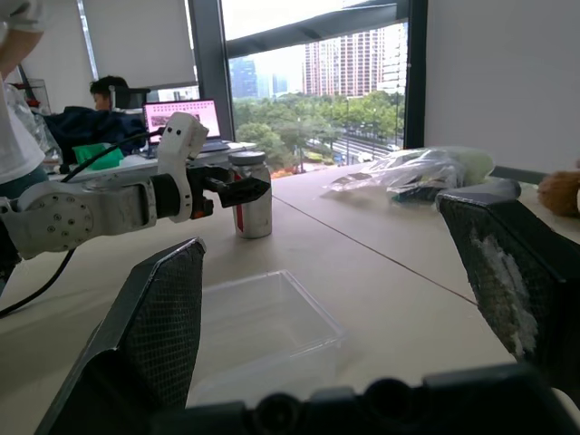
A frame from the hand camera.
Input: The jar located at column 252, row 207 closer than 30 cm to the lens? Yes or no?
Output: No
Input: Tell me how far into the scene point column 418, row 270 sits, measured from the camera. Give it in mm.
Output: 367 mm
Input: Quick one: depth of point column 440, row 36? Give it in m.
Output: 0.834 m
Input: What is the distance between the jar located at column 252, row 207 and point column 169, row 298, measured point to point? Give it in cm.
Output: 39.7 cm
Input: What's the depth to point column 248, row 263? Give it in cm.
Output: 40.3 cm
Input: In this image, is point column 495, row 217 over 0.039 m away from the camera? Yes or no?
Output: Yes
